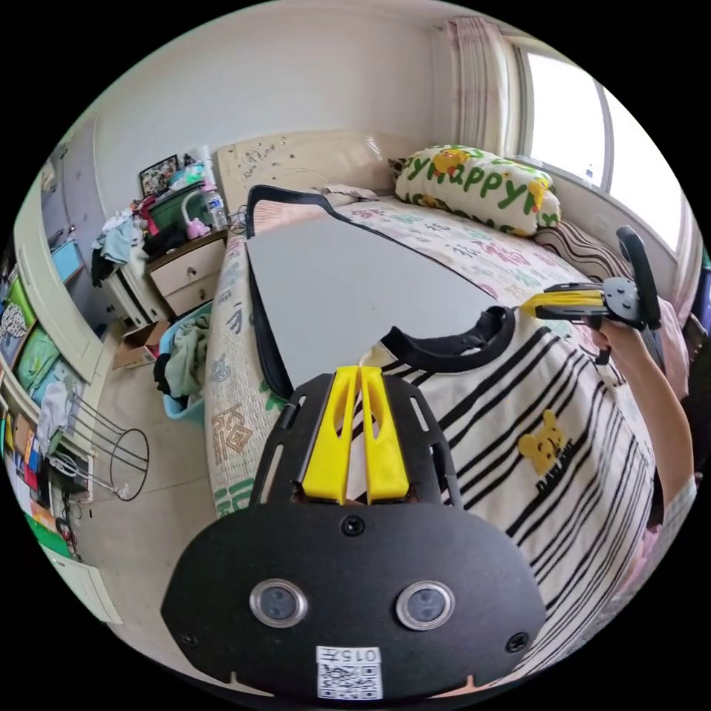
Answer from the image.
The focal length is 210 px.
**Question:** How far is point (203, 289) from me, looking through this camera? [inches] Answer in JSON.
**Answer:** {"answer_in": 41.3}

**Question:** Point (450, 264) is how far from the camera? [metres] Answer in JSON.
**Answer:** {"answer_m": 0.531}

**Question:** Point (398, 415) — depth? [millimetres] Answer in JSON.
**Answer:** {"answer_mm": 88}

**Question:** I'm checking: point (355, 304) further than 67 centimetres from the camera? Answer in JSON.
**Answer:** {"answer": false}

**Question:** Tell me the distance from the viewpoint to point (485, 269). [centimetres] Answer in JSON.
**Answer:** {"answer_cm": 52.3}

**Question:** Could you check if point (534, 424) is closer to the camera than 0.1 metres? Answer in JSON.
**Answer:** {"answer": false}

